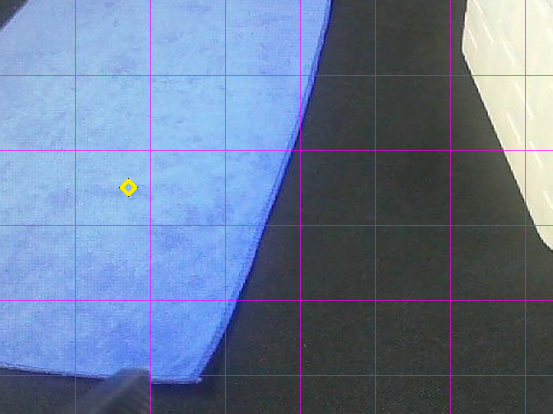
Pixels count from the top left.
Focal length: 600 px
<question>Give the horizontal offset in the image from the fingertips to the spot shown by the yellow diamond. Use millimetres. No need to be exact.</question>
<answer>Left 149 mm.</answer>
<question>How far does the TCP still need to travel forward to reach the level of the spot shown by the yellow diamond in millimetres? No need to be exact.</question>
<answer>326 mm.</answer>
